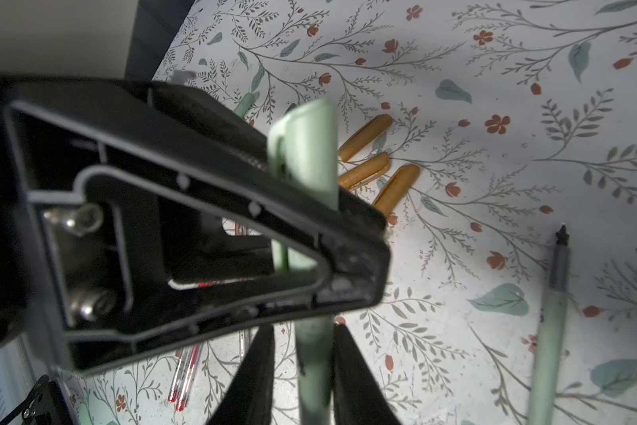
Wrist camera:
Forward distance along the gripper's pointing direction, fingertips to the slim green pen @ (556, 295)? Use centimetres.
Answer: 5.8 centimetres
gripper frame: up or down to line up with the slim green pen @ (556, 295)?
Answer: down
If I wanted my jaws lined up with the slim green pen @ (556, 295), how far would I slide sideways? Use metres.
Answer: right: 0.154 metres
